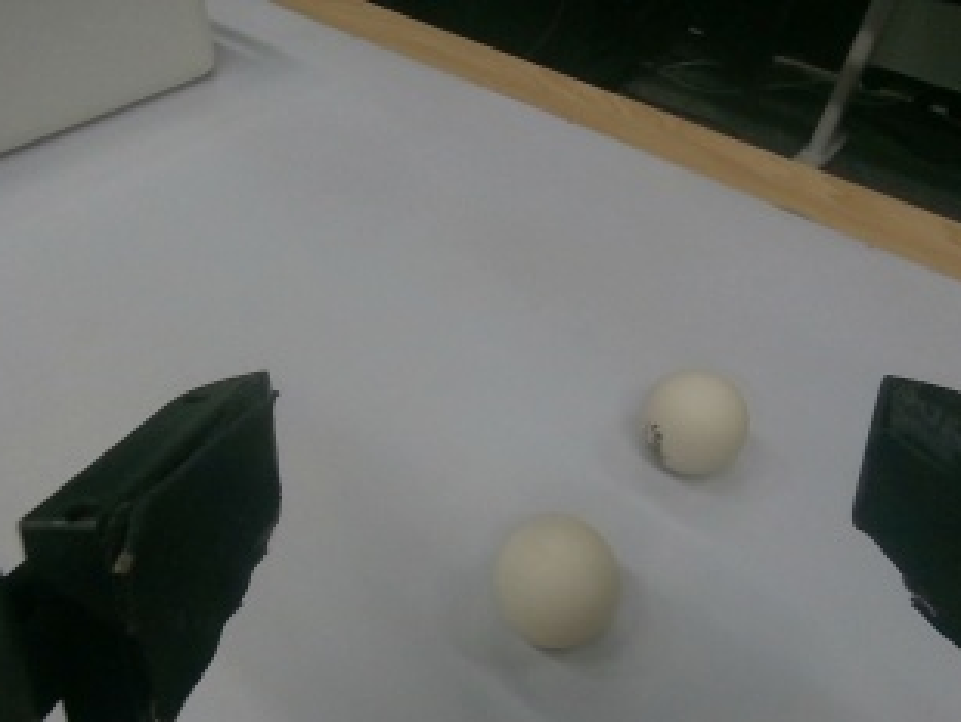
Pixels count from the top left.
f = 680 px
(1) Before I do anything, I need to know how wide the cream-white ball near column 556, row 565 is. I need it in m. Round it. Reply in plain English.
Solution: A gripper closing on the cream-white ball near column 556, row 565 needs an opening of about 0.04 m.
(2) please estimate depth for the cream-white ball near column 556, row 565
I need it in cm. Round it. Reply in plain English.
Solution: Measured from the camera, the cream-white ball near column 556, row 565 is 20 cm away.
